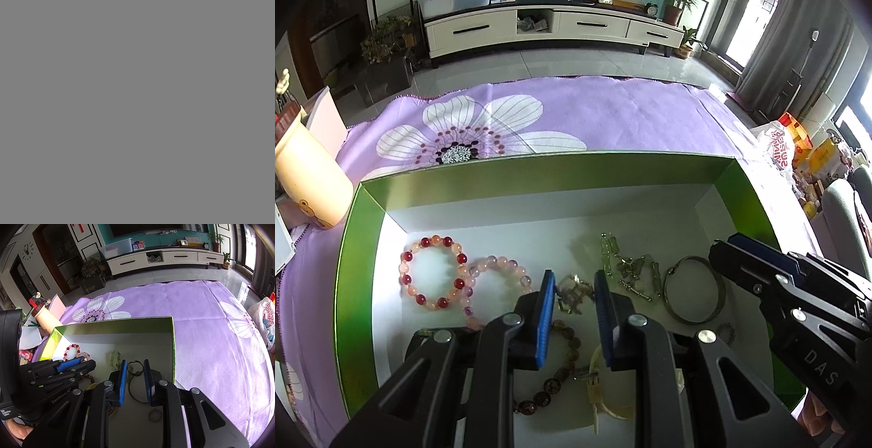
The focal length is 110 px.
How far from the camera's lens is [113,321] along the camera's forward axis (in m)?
0.17

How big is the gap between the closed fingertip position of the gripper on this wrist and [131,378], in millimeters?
57

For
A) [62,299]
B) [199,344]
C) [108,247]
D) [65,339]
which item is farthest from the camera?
[62,299]

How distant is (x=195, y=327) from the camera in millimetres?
202

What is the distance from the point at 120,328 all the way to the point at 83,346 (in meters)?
0.13

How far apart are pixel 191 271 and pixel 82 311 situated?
5.554 feet

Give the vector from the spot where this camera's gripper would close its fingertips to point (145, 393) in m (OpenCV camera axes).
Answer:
(0.014, 0.055, 0.022)

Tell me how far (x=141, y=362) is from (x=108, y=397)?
123 mm

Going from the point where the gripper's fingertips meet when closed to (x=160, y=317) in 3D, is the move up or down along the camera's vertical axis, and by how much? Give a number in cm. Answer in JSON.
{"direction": "up", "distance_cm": 6.1}

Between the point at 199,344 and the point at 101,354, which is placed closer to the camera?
the point at 199,344

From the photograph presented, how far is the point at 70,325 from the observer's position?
195mm

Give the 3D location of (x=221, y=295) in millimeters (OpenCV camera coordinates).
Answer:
(278, -134, 242)

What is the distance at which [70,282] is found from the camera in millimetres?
2266

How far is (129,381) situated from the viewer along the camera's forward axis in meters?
0.17

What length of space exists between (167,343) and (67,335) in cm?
24.0

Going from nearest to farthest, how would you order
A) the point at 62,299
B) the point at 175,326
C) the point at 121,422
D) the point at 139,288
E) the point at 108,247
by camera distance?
1. the point at 121,422
2. the point at 175,326
3. the point at 139,288
4. the point at 108,247
5. the point at 62,299

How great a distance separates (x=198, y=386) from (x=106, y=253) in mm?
1772

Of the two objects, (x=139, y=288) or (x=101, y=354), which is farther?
(x=139, y=288)

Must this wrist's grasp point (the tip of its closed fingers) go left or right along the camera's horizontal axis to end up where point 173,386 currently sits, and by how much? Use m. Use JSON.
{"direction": "right", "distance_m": 0.027}

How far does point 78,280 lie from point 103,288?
1735 mm

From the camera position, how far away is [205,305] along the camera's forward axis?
0.758ft

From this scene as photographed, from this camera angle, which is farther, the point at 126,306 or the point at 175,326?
the point at 126,306

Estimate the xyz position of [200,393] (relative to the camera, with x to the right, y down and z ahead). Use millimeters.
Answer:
(47, 41, 59)

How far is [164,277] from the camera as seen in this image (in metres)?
1.27

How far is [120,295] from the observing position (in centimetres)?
35.2

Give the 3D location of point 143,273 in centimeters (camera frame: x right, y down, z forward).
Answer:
(12.3, -98.6, 147.2)

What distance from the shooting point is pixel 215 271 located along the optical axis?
118.3 centimetres
